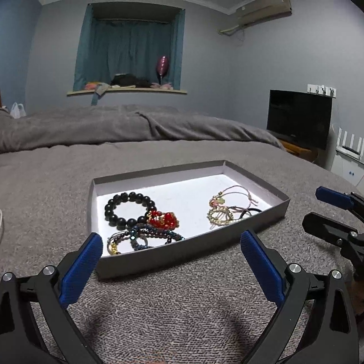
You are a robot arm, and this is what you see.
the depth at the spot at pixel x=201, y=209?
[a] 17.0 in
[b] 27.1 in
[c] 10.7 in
c

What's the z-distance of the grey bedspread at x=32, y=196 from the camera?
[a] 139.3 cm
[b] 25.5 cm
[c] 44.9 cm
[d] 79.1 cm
b

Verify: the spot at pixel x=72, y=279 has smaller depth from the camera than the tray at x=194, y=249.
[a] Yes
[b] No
a

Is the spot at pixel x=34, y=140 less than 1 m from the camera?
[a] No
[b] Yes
b

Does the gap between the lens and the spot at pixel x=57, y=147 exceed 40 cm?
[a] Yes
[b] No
a

